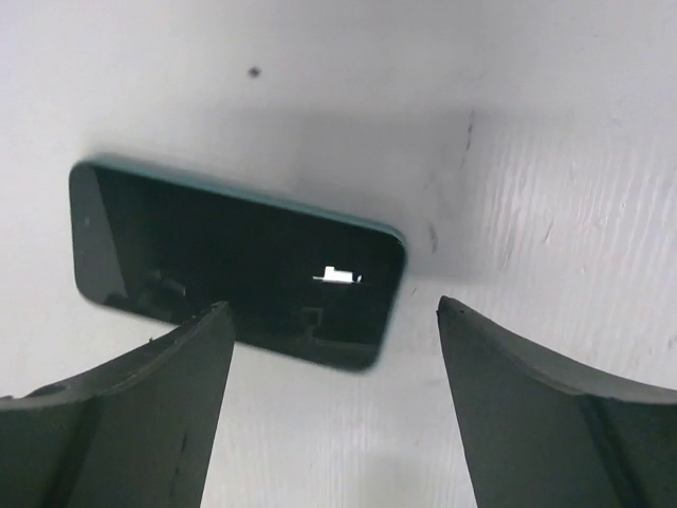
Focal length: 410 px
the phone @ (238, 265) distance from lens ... 0.180 m
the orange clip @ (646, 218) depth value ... not found
